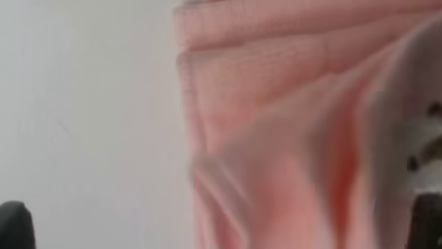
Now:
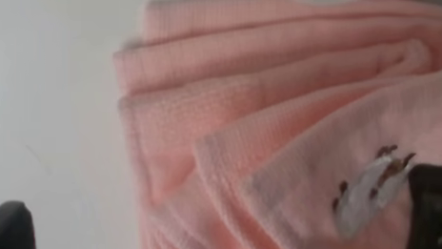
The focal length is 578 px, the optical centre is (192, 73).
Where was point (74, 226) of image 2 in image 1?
[107, 203]
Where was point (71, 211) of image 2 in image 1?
[104, 188]
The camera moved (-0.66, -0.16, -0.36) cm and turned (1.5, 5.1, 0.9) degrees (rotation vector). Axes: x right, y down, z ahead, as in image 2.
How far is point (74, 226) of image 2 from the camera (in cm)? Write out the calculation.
Same point in image 1: (107, 203)
Lens distortion: small
Corrected for the turn = (107, 203) rotated by (-1.5, -5.1, -0.9) degrees = (55, 223)
Shift in x = 55 - 74 = -19 px
Pixels from centre = 55 - 192 = -137 px
Depth = (focal length × move right - pixels from centre × move ahead) / shift = (578 × (-0.66) - (-137) × (-0.36)) / (-19) = (-381.48 - 49.32) / (-19) = -430.8 / (-19) = 22.7 cm
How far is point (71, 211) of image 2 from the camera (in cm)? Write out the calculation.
Same point in image 1: (104, 188)
Lens distortion: small
Corrected for the turn = (104, 188) rotated by (-1.5, -5.1, -0.9) degrees = (52, 208)
Shift in x = 52 - 71 = -19 px
Pixels from centre = 52 - 192 = -140 px
Depth = (focal length × move right - pixels from centre × move ahead) / shift = (578 × (-0.66) - (-140) × (-0.36)) / (-19) = (-381.48 - 50.4) / (-19) = -431.88 / (-19) = 22.7 cm
